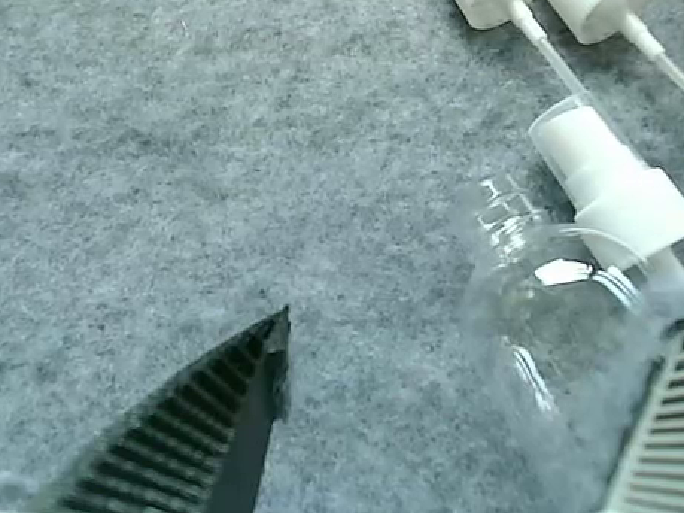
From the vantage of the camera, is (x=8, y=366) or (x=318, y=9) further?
(x=318, y=9)

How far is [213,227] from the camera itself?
205mm

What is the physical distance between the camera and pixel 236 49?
0.22 m

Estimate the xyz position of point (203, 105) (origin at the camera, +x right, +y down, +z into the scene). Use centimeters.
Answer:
(-4.6, -5.0, 21.8)

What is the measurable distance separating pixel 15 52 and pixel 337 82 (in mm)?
114

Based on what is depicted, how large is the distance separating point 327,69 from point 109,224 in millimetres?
86

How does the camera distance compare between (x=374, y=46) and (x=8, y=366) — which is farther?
(x=374, y=46)

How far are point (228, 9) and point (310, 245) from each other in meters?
0.09

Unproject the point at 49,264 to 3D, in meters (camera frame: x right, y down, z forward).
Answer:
(-0.090, 0.003, 0.204)

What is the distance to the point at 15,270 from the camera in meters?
0.20

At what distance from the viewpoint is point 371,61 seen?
0.22 m

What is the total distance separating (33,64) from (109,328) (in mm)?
99

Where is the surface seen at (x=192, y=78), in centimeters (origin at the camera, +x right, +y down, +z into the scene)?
(-5.0, -6.0, 22.1)

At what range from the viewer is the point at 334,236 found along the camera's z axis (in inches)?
7.92

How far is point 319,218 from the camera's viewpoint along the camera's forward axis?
8.00 inches

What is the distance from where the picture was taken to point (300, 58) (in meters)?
0.22

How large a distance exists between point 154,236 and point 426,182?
0.09 meters

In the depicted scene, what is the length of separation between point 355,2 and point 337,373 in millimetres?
125

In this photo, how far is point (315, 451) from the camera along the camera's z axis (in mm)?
182

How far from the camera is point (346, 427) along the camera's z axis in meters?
0.18

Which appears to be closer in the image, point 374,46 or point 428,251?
point 428,251
